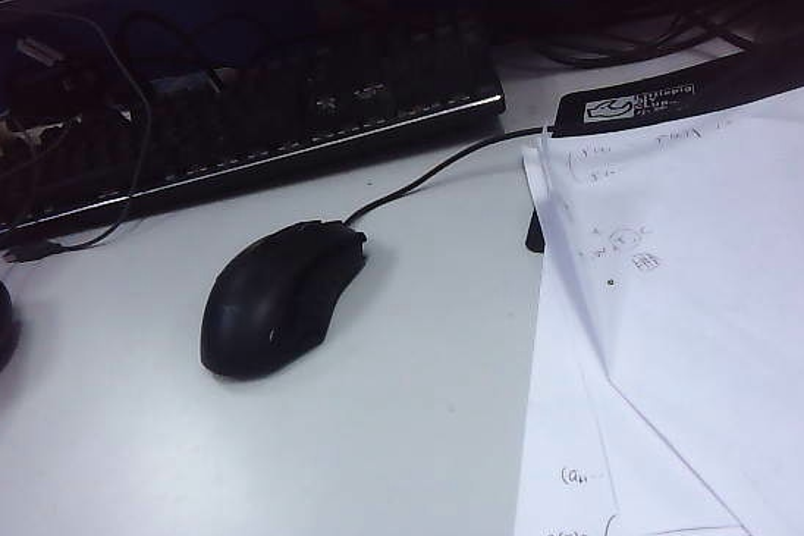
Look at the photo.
<question>I'd like to know the width of the mouse @ column 275, row 294.</question>
<answer>The mouse @ column 275, row 294 has a width of 6.3 centimeters.</answer>
<question>Camera-to-mouse @ column 275, row 294 range?</question>
<answer>The mouse @ column 275, row 294 is at a depth of 33.4 centimeters.</answer>
